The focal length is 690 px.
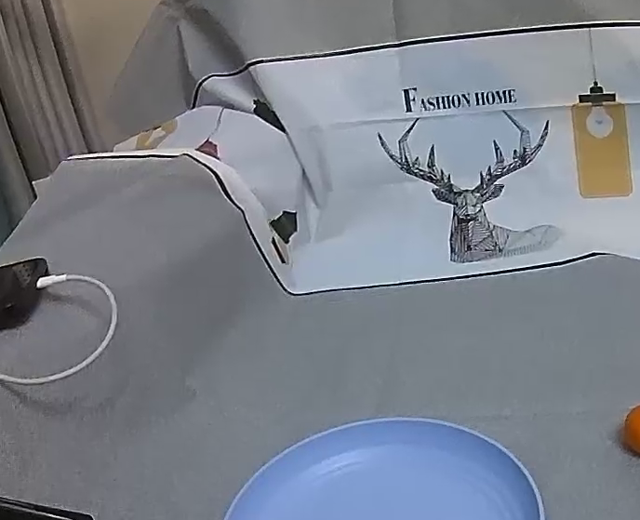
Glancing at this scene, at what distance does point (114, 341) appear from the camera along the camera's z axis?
48.4cm

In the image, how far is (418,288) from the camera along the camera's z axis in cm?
67.7

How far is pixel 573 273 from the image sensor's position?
63.4 centimetres

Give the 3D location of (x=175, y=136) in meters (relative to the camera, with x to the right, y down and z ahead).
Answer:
(-0.168, -0.146, 0.788)

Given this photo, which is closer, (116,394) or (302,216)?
(116,394)

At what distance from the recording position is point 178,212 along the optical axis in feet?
2.03

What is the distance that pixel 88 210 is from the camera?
59.1 cm

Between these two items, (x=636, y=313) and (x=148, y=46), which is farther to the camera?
(x=148, y=46)

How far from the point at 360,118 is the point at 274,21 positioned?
16.0 cm

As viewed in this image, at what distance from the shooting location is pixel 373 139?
77.4 centimetres

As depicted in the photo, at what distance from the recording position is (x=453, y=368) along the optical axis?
55.2 cm

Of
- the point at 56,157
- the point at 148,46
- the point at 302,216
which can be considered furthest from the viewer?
the point at 56,157

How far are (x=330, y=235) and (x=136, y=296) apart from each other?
295 mm

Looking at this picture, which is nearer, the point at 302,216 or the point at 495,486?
the point at 495,486

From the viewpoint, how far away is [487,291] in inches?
25.28

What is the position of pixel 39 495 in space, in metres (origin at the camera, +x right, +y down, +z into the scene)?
(-0.174, 0.132, 0.381)

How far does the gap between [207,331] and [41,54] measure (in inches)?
28.15

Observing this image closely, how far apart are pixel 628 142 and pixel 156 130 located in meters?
0.55

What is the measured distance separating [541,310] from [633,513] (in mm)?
250

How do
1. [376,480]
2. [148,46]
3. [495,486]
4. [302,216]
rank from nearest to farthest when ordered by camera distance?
[495,486]
[376,480]
[302,216]
[148,46]

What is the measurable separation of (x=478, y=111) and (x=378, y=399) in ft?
1.24

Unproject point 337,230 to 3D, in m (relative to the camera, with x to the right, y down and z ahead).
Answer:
(0.019, -0.033, 0.778)

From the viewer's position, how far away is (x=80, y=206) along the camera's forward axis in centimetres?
61.0
